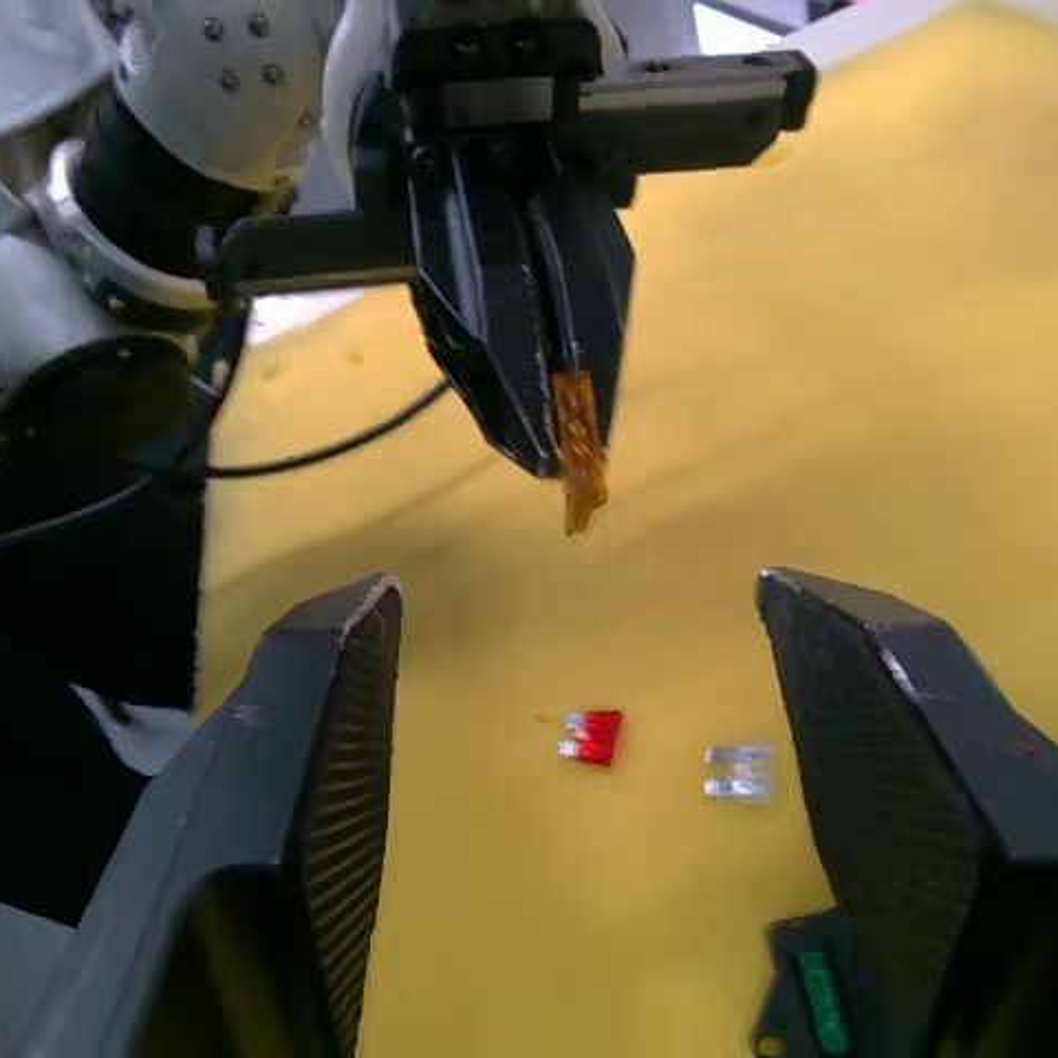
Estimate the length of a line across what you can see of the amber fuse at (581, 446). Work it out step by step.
Real size ≈ 2.1 cm
Edges: (576, 372), (588, 523)
Size in the image = sqrt((588 - 576)^2 + (523 - 372)^2) = 151 px
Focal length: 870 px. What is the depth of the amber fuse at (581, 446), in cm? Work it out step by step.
Depth = focal length * real size / size in the image = 870 * 2.1 / 151 = 12.1 cm
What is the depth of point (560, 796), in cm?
26.4
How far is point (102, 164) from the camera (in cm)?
25.1
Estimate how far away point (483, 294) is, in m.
0.132
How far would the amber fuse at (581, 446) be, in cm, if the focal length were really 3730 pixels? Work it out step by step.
Depth = focal length * real size / size in the image = 3730 * 2.1 / 151 = 51.9 cm
